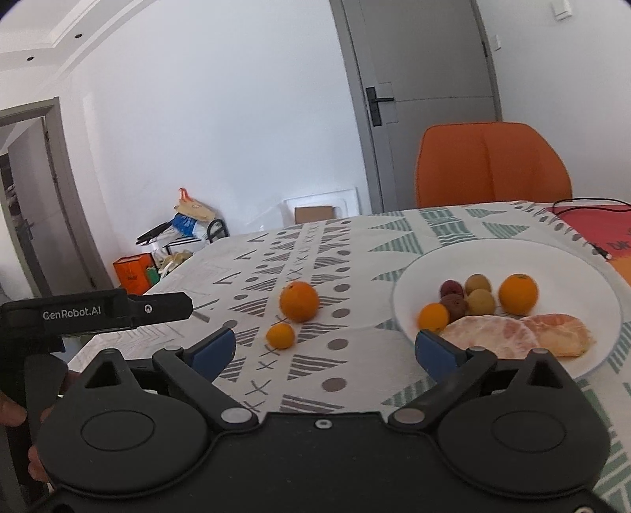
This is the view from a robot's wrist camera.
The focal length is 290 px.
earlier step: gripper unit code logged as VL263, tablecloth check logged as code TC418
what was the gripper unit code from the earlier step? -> the gripper unit code was VL263.
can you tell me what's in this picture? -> a black gripper is held in front of a table with a patterned cloth, where a white plate holds several round fruit-like items and some pinkish pieces, and two more orange fruits sit on the cloth.
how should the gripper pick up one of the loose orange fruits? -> close the jaws gently around its sides so it doesn't get squashed or roll away.
Is the separation between the white plate at pixel x=508, y=252 and the camera under 60 cm? -> Yes.
Between the surface at x=317, y=90 and the surface at x=530, y=317, which is at greater depth? -> The surface at x=317, y=90.
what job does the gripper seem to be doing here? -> probably moving fruit onto a plate
